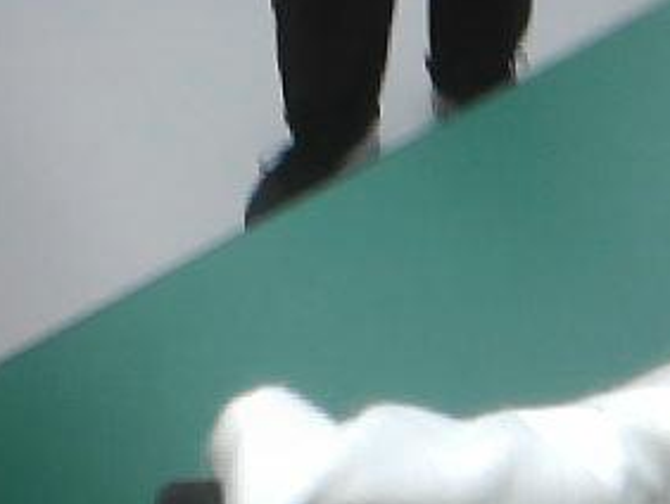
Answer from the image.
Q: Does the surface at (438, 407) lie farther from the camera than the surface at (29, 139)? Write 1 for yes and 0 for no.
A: 0
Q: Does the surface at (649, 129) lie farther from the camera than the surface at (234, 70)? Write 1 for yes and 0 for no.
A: 0
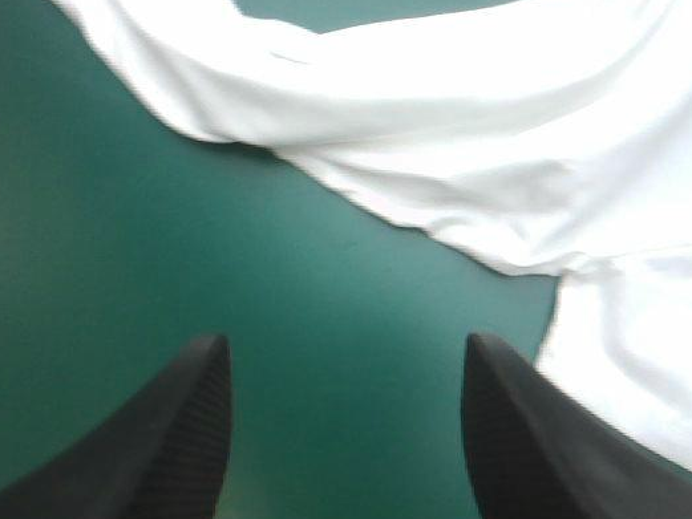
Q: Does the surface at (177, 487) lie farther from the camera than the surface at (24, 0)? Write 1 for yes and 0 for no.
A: 0
